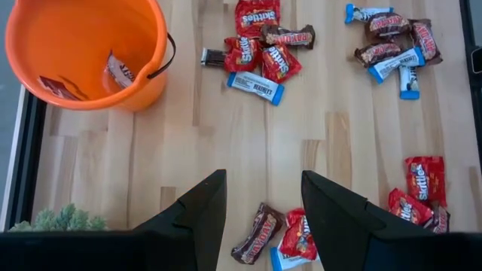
(1) Passing an item from the spot of the red packet seen at (425, 166) to the spot of the small green plant seen at (71, 220), which image direction does it move: right or left?
Solution: left
(2) Splitting the picture with one vertical line so the red packet seen at (425, 166) and the small green plant seen at (71, 220) land on different sides, which side gets the red packet seen at (425, 166): left or right?
Solution: right
(3) If air were blown at the orange bucket seen at (65, 33) from the photo's middle outward, which way would the orange bucket seen at (65, 33) be pushed, left or right?
Solution: left
(4) When a scanner sweeps this picture from top to bottom, does it reach the red packet seen at (425, 166) later than the small green plant seen at (71, 220)?
Solution: no
